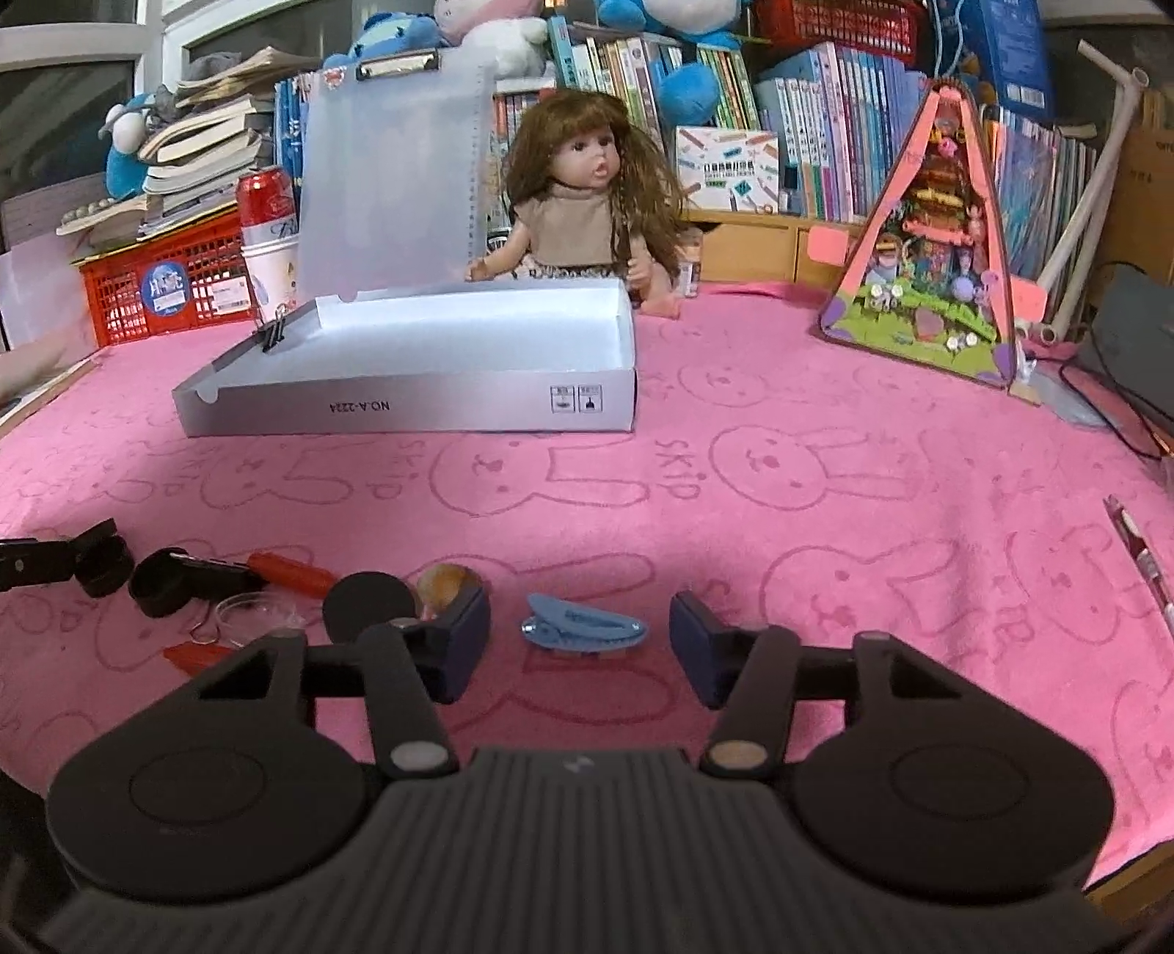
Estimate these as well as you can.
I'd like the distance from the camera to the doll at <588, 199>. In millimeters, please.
around 474 millimeters
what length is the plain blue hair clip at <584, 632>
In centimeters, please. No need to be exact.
around 4 centimeters
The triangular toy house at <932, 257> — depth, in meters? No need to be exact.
around 0.36 meters
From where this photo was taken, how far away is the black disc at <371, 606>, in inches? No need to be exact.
around 7 inches
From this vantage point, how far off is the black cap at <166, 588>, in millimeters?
around 174 millimeters
